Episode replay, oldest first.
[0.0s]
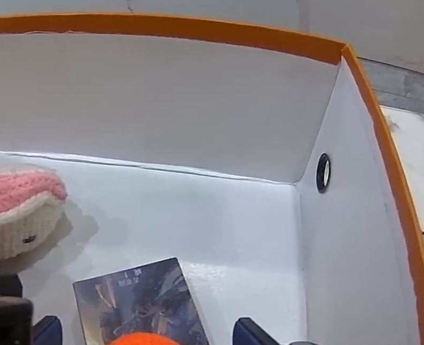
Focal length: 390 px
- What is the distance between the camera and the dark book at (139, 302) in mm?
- That's 181 mm.
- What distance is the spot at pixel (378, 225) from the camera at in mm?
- About 147 mm from the camera.
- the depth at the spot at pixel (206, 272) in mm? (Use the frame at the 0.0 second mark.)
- Around 224 mm.
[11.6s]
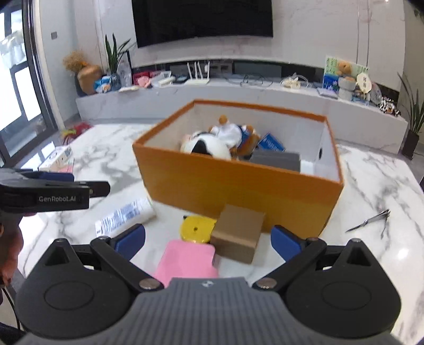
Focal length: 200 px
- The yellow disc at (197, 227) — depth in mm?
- The depth is 275 mm.
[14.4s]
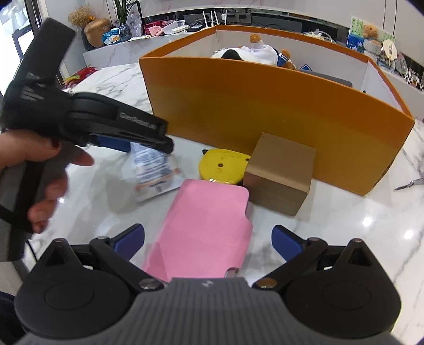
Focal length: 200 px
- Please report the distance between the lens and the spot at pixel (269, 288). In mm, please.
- That's 54 mm.
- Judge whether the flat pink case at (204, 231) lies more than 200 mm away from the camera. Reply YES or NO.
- NO
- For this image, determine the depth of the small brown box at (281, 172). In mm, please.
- 159 mm or so.
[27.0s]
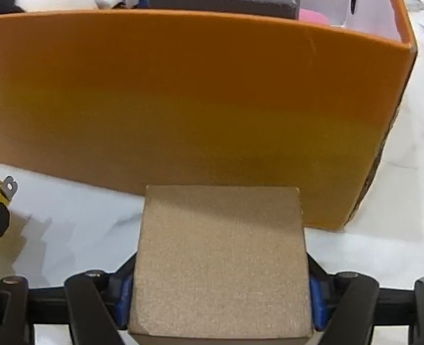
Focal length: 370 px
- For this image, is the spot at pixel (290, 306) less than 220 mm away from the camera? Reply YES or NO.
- YES
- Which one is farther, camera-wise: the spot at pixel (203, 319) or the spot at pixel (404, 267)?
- The spot at pixel (404, 267) is farther.
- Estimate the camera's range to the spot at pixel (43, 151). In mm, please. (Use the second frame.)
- Its depth is about 1619 mm.
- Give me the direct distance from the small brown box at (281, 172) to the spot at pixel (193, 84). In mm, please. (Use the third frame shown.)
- The distance is about 121 mm.
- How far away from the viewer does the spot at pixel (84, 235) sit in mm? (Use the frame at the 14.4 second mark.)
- The camera is 186 mm from the spot at pixel (84, 235).
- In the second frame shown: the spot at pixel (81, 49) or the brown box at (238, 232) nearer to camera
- The brown box at (238, 232) sits closer.
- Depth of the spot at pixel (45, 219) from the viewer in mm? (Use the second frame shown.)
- That's 319 mm.
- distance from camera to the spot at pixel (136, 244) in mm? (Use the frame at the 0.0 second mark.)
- Its depth is about 232 mm.
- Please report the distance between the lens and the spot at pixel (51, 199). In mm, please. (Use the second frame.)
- Somewhere near 114 mm.
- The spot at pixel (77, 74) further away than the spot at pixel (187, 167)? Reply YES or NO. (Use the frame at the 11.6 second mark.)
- YES
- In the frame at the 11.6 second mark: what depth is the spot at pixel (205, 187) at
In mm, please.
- Its depth is about 268 mm.
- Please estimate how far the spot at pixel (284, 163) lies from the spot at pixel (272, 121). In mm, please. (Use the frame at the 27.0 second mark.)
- roughly 24 mm
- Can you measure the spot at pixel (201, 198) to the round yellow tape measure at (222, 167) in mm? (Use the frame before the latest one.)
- Straight line: 43 mm.
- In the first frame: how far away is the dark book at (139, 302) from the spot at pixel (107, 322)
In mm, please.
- My estimate is 18 mm.
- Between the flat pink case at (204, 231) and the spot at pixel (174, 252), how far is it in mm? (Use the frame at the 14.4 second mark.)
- Close to 30 mm.
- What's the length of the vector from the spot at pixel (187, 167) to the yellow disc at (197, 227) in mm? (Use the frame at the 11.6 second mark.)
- Around 85 mm, point to point.
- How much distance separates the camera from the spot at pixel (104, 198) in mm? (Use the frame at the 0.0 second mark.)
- Depth: 252 mm.
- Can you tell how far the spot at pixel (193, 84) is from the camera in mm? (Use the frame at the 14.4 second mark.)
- Looks like 186 mm.
